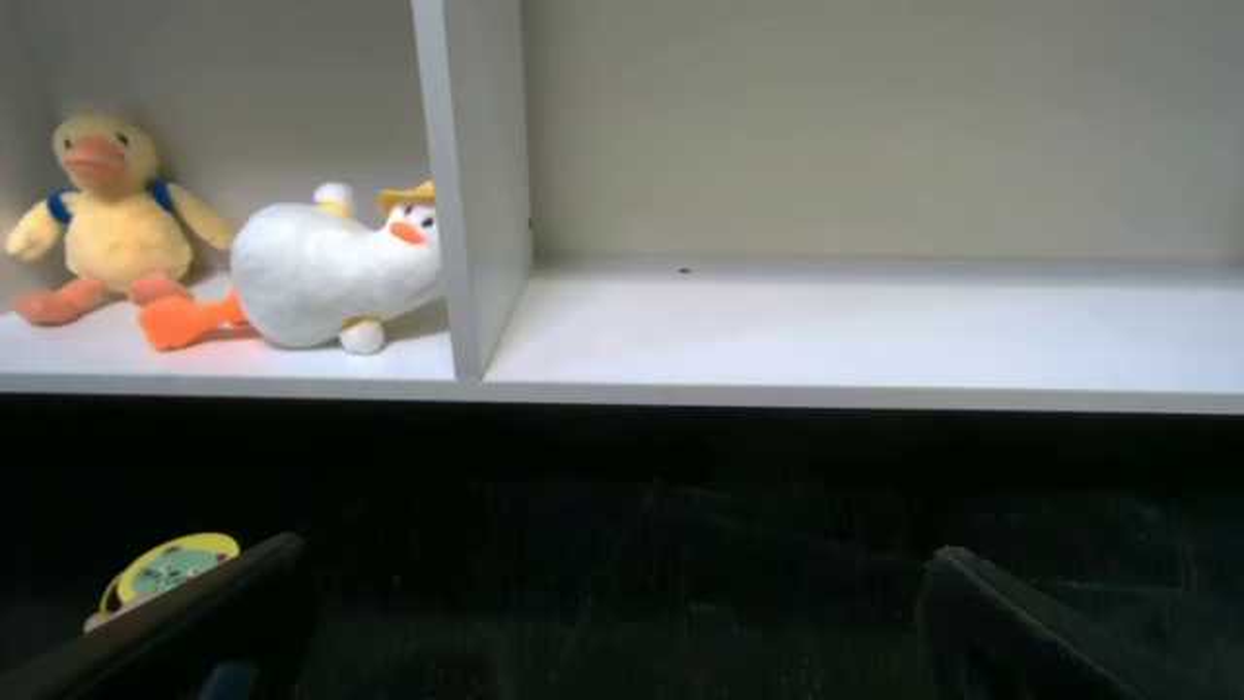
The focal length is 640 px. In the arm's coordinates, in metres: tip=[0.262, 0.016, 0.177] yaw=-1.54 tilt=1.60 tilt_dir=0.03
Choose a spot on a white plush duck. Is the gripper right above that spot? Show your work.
White plush duck: pixel (331, 275)
Spot straight below the gripper: below the picture
Offset right in the picture ≈ -0.148 m
Offset up in the picture ≈ 0.222 m
Picture right, in the arm's axes = (cos(yaw), sin(yaw)) = (cos(-1.54), sin(-1.54)) = (0.031, -1.000)
Picture up, in the arm's axes = (-sin(yaw), cos(yaw)) = (1.000, 0.031)
Move = offset right × picture right + offset up × picture up = -0.148 × (0.031, -1.000) + 0.222 × (1.000, 0.031) = (0.217, 0.155) m
New position = tip + move = (0.262, 0.016) + (0.217, 0.155) = (0.479, 0.171) m
Distance to move = √(0.217² + 0.155²) = 0.267 m
Lined up (within 0.02 m)? 0.267 ≥ 0.02, so no
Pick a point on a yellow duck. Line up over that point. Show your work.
Yellow duck: pixel (127, 245)
Spot straight below the gripper: below the picture
Offset right in the picture ≈ -0.304 m
Offset up in the picture ≈ 0.290 m
Picture right, in the arm's axes = (cos(yaw), sin(yaw)) = (cos(-1.54), sin(-1.54)) = (0.031, -1.000)
Picture up, in the arm's axes = (-sin(yaw), cos(yaw)) = (1.000, 0.031)
Move = offset right × picture right + offset up × picture up = -0.304 × (0.031, -1.000) + 0.290 × (1.000, 0.031) = (0.281, 0.313) m
New position = tip + move = (0.262, 0.016) + (0.281, 0.313) = (0.543, 0.329) m
Distance to move = √(0.281² + 0.313²) = 0.421 m
Lined up before moving (within 0.02 m)? 0.421 ≥ 0.02, so no
